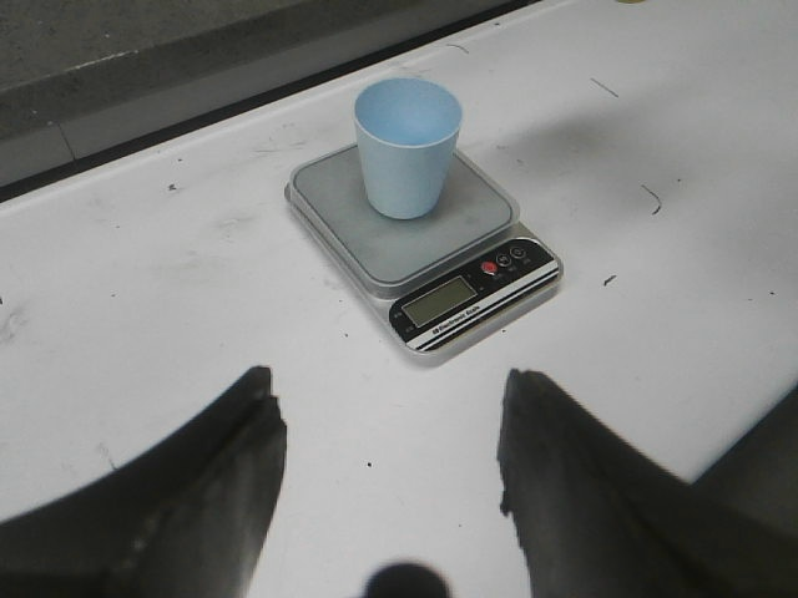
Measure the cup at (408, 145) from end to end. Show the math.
Actual span ≈ 10.0 cm
Edges: (408, 79), (408, 218)
Span in pixels = 218 - 79 = 139 px
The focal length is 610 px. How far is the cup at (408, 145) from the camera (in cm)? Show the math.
Depth = focal length · actual span / span in pixels = 610 · 10.0 / 139 = 43.9 cm
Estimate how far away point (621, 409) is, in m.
0.416
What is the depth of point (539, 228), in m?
0.520
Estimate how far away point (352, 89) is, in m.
0.633
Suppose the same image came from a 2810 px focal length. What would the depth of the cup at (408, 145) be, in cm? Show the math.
Depth = focal length · actual span / span in pixels = 2810 · 10.0 / 139 = 202.2 cm
